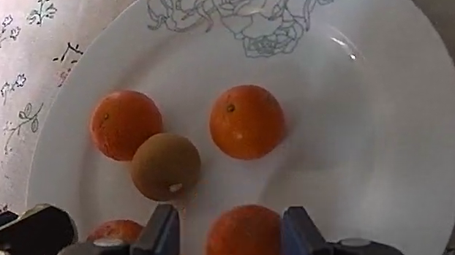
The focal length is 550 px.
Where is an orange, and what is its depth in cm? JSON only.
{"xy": [246, 122], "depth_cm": 20.6}
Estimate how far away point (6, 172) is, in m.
0.293
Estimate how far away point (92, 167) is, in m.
0.255
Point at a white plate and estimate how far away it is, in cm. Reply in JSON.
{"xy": [372, 155], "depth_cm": 19.9}
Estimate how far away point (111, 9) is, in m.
0.314
